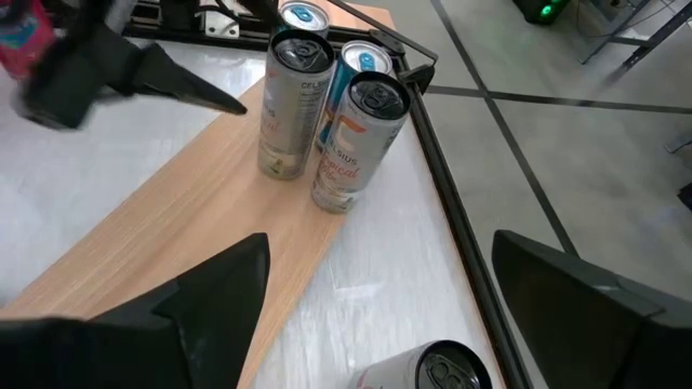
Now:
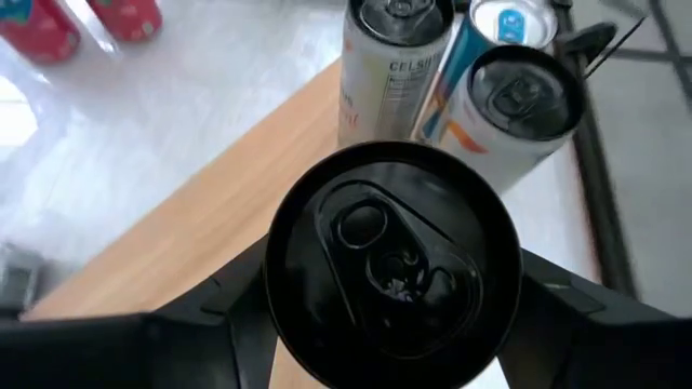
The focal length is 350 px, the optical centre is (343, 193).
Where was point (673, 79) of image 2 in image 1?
[484, 107]
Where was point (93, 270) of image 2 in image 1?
[56, 277]
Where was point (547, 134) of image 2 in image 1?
[395, 115]
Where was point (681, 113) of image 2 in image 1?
[496, 132]
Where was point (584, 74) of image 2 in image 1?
[420, 98]
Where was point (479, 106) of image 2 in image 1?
[357, 104]
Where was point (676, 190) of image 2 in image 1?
[504, 188]
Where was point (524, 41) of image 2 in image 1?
[376, 70]
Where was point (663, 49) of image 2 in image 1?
[476, 87]
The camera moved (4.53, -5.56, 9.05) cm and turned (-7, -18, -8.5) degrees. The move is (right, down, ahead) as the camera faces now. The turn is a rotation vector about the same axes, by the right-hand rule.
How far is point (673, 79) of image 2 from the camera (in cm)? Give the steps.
In image 1: (484, 107)
Lens distortion: small
With the camera's turn undone = (484, 107) rotated by (7, 18, 8.5) degrees = (665, 72)
Parallax in x = 665 − 673 = -8 px, too small to triangulate
Depth ≈ 172.8 cm
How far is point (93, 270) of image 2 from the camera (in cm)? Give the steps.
In image 1: (56, 277)
Lens distortion: small
With the camera's turn undone = (56, 277) rotated by (7, 18, 8.5) degrees = (204, 194)
Parallax in x = 204 − 93 = 111 px
Pixels from centre = 204 − 343 = -139 px
Depth = (focal length × move right − pixels from centre × move ahead) ÷ parallax = (350 × 4.53 − (-139) × 9.05) ÷ 111 = (1585.5 − (-1257.95)) ÷ 111 = 2843.45 ÷ 111 = 25.6 cm
